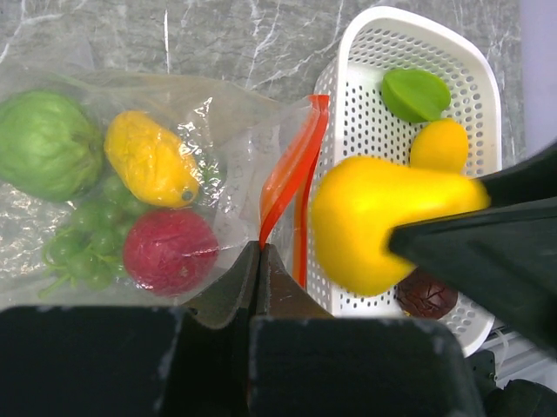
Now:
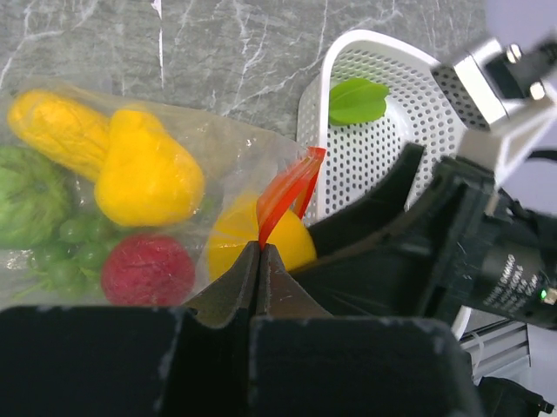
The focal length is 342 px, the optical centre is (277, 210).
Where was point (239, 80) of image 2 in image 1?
[250, 64]
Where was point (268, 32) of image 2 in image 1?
[281, 12]
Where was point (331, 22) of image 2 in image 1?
[349, 0]
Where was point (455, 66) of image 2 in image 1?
moved
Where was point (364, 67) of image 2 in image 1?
[384, 48]
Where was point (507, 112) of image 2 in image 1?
moved
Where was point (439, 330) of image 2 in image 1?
on the gripper
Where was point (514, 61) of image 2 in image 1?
moved
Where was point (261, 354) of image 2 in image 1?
on the gripper
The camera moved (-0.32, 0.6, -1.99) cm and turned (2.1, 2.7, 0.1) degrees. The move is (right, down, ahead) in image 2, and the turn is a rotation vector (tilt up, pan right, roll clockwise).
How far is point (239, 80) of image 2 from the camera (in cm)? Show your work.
In image 1: (250, 64)
Lens distortion: small
With the camera's turn undone = (250, 64) rotated by (-2.1, -2.7, -0.1) degrees = (234, 78)
Disparity in x = 234 - 239 = -5 px, too small to triangulate
Depth by eye ≈ 37.8 cm
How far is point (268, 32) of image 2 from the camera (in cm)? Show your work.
In image 1: (281, 12)
Lens distortion: small
With the camera's turn undone = (281, 12) rotated by (-2.1, -2.7, -0.1) degrees = (265, 28)
Disparity in y = 28 - 32 = -4 px, too small to triangulate
Depth by eye ≈ 40.1 cm
